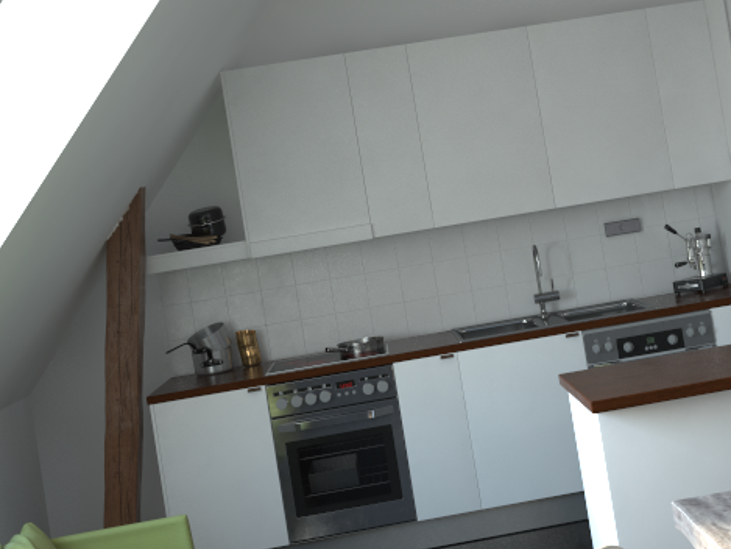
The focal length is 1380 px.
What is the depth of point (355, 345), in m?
6.71
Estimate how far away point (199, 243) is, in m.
6.78
